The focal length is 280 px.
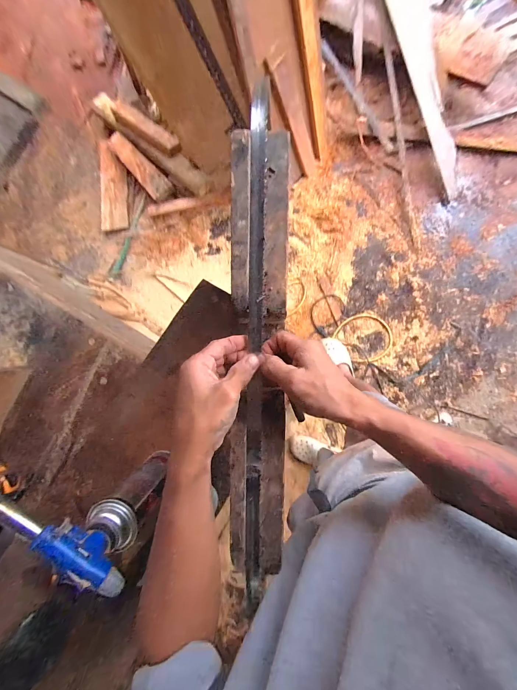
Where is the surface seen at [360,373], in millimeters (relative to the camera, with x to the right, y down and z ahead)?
(472, 134, 1314)

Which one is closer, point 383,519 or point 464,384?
point 383,519

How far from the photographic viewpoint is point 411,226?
4.255 ft

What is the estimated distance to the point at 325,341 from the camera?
4.269 ft

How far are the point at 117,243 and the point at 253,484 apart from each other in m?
1.483

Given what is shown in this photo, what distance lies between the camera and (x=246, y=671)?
0.828 ft

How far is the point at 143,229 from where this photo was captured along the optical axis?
1417mm

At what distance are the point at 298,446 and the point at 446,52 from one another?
70.51 inches

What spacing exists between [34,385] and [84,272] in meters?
1.022

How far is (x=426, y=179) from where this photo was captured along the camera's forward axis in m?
1.279

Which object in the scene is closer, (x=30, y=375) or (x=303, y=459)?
(x=30, y=375)

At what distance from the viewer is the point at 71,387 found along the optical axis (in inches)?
24.49

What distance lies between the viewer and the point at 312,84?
104.3 cm

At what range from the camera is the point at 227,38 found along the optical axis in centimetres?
83.6

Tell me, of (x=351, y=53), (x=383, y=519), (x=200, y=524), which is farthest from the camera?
(x=351, y=53)

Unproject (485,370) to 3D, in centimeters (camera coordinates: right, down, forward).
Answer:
(99.8, 11.1, 124.5)

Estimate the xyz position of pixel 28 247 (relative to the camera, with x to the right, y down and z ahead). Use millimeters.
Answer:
(-1212, -511, 1491)

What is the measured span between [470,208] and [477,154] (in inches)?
9.01

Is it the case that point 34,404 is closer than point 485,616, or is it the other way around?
point 485,616

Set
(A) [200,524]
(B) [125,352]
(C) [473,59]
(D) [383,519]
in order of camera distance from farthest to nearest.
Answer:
(C) [473,59]
(B) [125,352]
(D) [383,519]
(A) [200,524]

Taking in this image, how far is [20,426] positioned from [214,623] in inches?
23.53

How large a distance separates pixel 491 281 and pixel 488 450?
1310 mm

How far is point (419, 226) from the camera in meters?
1.288
